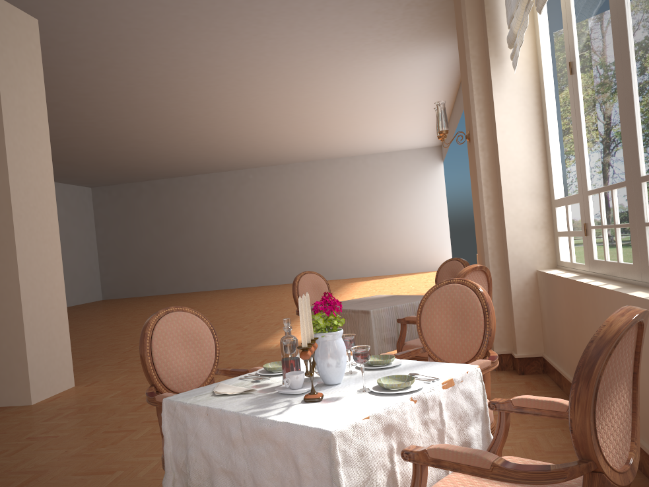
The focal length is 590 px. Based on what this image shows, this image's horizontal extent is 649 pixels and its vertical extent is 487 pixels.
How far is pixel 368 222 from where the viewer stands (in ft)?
63.2

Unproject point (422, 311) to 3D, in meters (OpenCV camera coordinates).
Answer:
(0.46, 0.32, 2.74)

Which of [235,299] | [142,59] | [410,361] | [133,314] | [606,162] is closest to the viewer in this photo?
[410,361]

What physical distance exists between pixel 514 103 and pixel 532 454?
269cm

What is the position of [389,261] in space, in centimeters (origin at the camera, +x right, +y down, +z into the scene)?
(212, 59, 1919)

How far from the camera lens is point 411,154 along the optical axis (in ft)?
62.5

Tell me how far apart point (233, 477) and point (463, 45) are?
163 inches

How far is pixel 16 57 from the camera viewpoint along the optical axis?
5369mm

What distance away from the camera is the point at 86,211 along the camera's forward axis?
2031 cm

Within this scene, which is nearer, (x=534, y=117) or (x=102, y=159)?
(x=534, y=117)

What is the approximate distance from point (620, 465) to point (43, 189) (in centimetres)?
548

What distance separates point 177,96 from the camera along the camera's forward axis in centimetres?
1027

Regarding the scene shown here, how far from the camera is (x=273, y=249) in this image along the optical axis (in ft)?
64.9

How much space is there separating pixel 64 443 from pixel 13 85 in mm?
3279

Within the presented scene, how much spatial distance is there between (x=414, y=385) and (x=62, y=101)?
32.2 feet

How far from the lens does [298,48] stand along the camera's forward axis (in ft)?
27.7

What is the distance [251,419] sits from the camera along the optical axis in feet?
5.42

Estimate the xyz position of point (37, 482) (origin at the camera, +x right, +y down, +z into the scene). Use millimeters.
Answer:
(-1578, 1309, 3187)

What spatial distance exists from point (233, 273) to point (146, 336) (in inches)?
696

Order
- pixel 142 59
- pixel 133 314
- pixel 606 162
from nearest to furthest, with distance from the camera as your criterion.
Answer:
1. pixel 606 162
2. pixel 142 59
3. pixel 133 314

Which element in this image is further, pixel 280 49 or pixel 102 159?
pixel 102 159

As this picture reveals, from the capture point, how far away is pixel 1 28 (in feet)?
17.1
